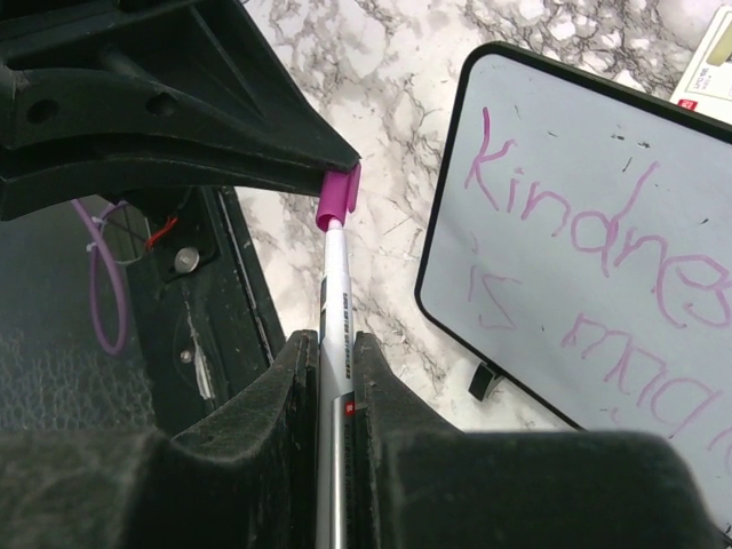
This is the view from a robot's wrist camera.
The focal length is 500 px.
I'm wondering how far the white marker seen at (331, 296) is from pixel (62, 169). Tell me briefly.
Roughly 8.9 cm in a straight line.
Report the point-to-point distance between pixel (350, 87) and pixel (591, 364). Answer in a sentence.
They're about 37.2 cm apart.
What's the z-distance of the white marker seen at (331, 296) from the camera? Answer in a sentence.
I'd estimate 15.7 cm.
